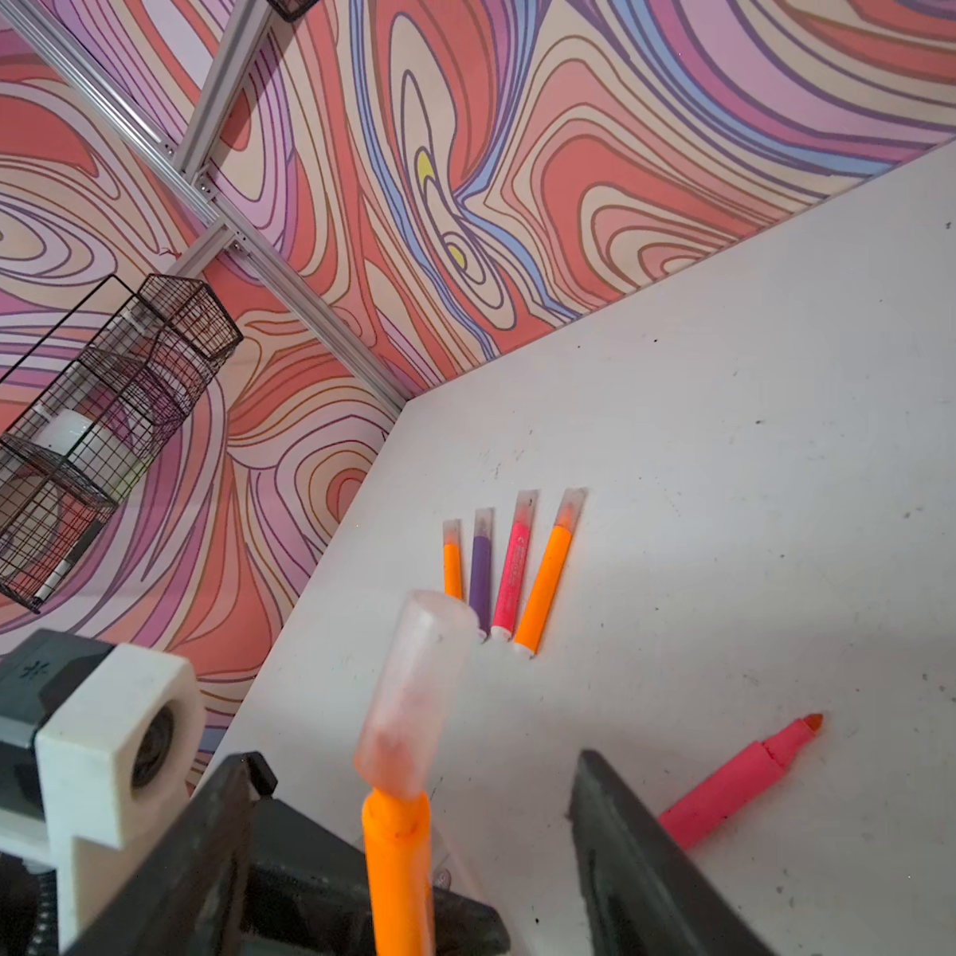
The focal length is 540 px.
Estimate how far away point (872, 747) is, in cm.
21.4
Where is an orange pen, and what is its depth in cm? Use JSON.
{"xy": [535, 615], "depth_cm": 37.6}
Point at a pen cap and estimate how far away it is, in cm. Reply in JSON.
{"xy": [572, 499], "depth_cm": 42.5}
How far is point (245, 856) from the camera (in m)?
0.090
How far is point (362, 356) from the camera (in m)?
0.895
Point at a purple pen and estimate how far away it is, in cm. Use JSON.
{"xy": [487, 512], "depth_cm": 51.1}
